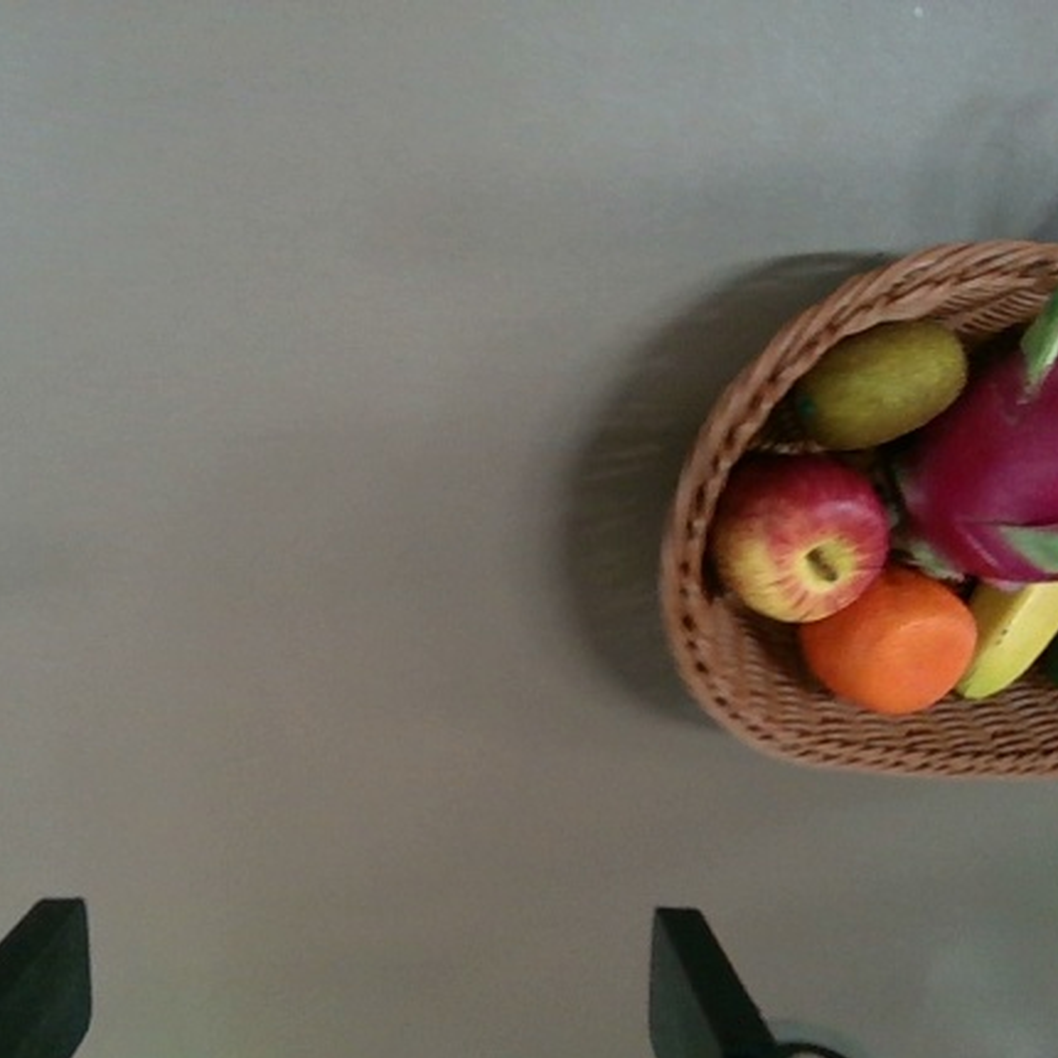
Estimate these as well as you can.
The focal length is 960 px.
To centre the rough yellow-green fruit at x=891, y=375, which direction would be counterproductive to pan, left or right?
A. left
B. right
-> A.
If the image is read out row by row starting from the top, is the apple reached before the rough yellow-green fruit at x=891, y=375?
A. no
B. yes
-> A.
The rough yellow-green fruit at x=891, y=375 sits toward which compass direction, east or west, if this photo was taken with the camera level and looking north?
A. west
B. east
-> B.
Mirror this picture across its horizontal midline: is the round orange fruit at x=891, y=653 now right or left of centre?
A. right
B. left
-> A.
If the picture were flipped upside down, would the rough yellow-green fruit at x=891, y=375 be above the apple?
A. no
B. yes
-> A.
